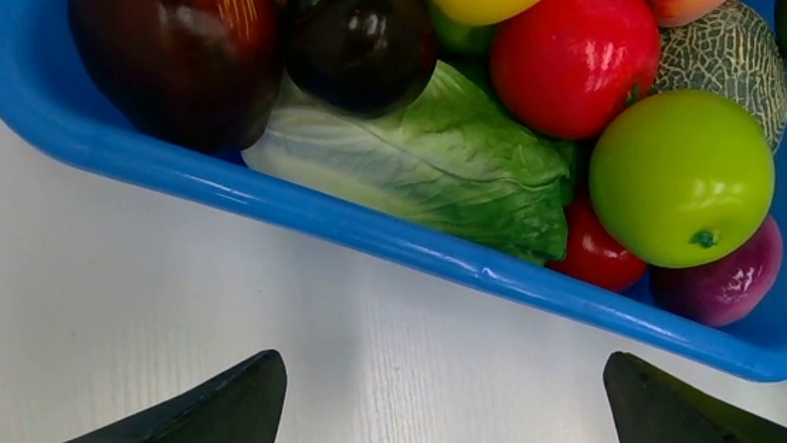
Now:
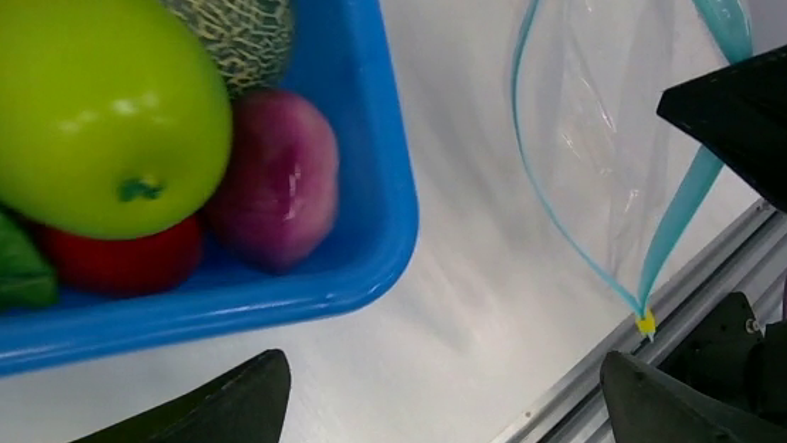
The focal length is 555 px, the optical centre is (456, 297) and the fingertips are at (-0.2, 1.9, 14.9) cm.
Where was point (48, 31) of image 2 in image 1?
[705, 128]
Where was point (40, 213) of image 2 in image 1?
[626, 231]
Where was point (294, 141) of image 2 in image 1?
[767, 246]
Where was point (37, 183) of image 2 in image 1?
[652, 211]
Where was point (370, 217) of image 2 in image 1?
out of view
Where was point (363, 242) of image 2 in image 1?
[779, 336]
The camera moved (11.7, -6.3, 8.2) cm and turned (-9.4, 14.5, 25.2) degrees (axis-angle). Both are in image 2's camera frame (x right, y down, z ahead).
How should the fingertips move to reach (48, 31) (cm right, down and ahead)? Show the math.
Match in image 1: (705, 128)
Lens distortion: small
Without the rotation = (705, 128) rotated by (9.4, -14.5, -25.2) degrees = (453, -25)
Shift in x = 453 - 48 = 405 px
Pixels from centre = 453 - 456 = -3 px
Depth = (focal length × move right - pixels from centre × move ahead) / shift = (555 × 11.7 - (-3) × 8.2) / 405 = (6493.5 - (-24.6)) / 405 = 6518.1 / 405 = 16.1 cm
Right of the camera ≈ -12.0 cm
Down from the camera ≈ -7.8 cm
Offset = (right, down, depth) - fingertips = (-12.0, -7.8, 16.1) - (-0.2, 1.9, 14.9) = (-11.8, -9.7, 1.2) cm
Would the fingertips close on that exact spot? no
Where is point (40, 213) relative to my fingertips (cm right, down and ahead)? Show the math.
Match in image 1: (626, 231)
Lens distortion: small
Without the rotation = (626, 231) rotated by (9.4, -14.5, -25.2) degrees = (425, 106)
Shift in x = 425 - 40 = 385 px
Pixels from centre = 425 - 456 = -31 px
Depth = (focal length × move right - pixels from centre × move ahead) / shift = (555 × 11.7 - (-31) × 8.2) / 385 = (6493.5 - (-254.2)) / 385 = 6747.7 / 385 = 17.5 cm
Right of the camera ≈ -13.3 cm
Down from the camera ≈ -2.7 cm
Offset = (right, down, depth) - fingertips = (-13.3, -2.7, 17.5) - (-0.2, 1.9, 14.9) = (-13.1, -4.6, 2.6) cm
Would the fingertips close on that exact spot? no
